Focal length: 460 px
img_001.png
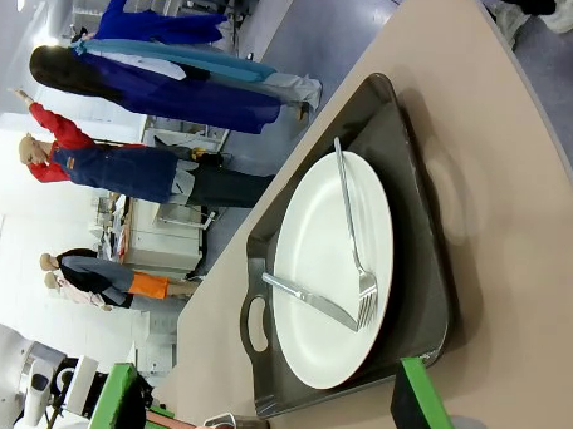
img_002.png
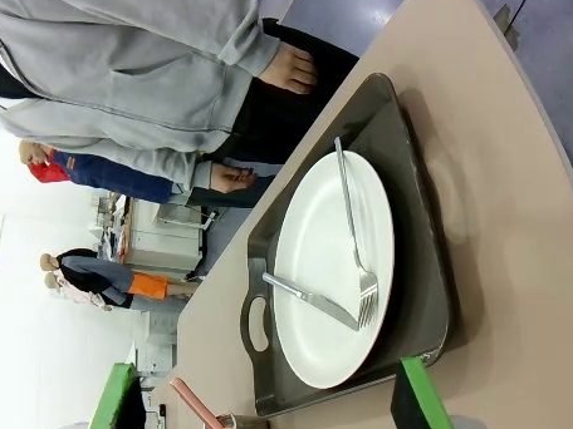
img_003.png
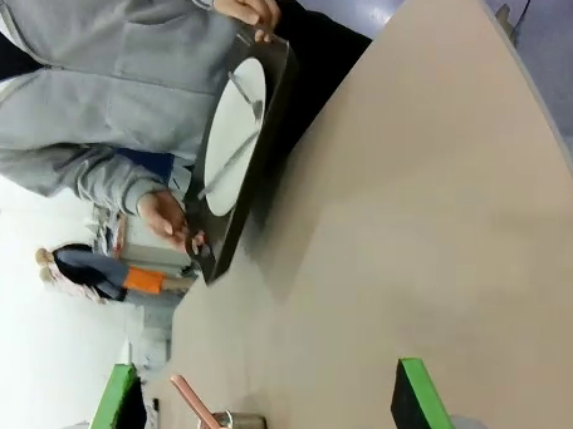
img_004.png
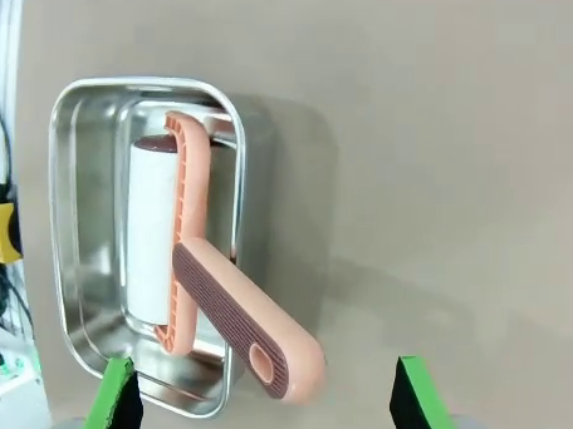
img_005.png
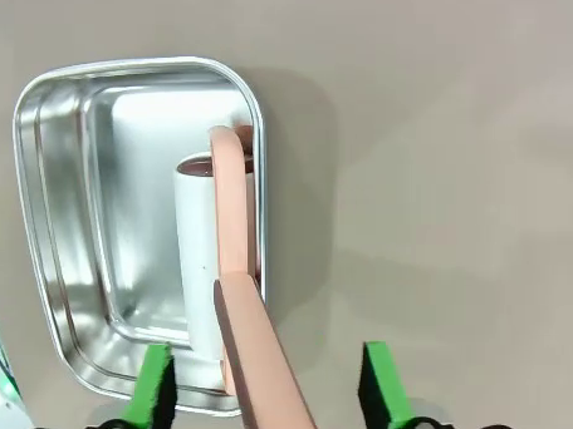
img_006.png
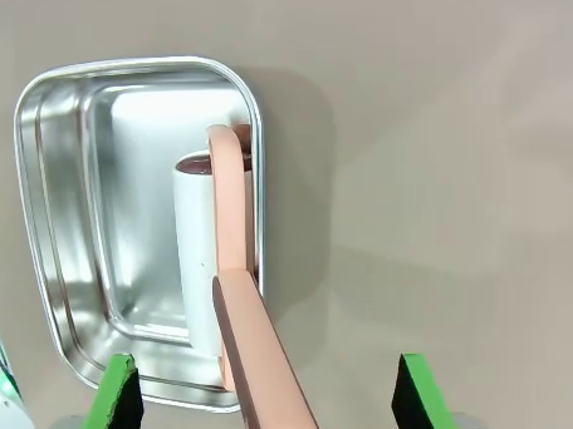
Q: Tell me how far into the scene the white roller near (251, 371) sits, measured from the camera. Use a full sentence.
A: The camera depth at the white roller near (251, 371) is 0.13 metres.
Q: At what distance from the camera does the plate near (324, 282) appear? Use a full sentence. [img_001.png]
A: The z-distance from the camera to the plate near (324, 282) is 0.51 metres.
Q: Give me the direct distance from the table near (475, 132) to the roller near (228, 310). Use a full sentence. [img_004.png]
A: The distance of the table near (475, 132) from the roller near (228, 310) is about 0.14 metres.
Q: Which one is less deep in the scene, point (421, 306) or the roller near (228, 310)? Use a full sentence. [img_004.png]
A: Looking at point (421, 306) and the roller near (228, 310), the camera sits closer to the roller near (228, 310).
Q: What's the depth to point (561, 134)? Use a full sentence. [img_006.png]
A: As far as I can tell, point (561, 134) is 0.21 metres from the camera.
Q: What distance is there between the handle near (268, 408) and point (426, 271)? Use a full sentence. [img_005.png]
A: Taking depth into account, the handle near (268, 408) and point (426, 271) are 0.16 metres apart.
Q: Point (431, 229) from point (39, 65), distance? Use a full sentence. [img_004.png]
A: The segment joining point (431, 229) and point (39, 65) has a length of 0.30 metres.
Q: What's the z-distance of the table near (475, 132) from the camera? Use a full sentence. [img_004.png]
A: Along the camera's viewing axis, the table near (475, 132) is 0.21 metres out.
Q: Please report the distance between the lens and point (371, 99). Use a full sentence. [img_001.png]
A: The image puts point (371, 99) at a depth of 0.46 metres.
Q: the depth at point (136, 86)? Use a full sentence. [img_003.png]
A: The camera is separated from point (136, 86) by 0.76 metres.
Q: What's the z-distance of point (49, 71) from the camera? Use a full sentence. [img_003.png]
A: Point (49, 71) is at a depth of 0.69 metres.
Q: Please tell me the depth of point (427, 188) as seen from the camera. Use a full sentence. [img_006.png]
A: The estimated depth of point (427, 188) from the camera is 0.24 metres.
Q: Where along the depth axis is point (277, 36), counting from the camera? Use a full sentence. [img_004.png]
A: The camera is separated from point (277, 36) by 0.24 metres.
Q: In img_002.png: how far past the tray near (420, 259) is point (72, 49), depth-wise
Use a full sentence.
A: Compared with the tray near (420, 259), point (72, 49) is farther from the lens by 0.30 metres.
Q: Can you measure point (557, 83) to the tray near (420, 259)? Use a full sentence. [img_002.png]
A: Going straight from point (557, 83) to the tray near (420, 259) covers 1.09 metres.
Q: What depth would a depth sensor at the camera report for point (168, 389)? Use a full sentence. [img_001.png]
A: Seen from the camera, point (168, 389) lies at a depth of 2.34 metres.
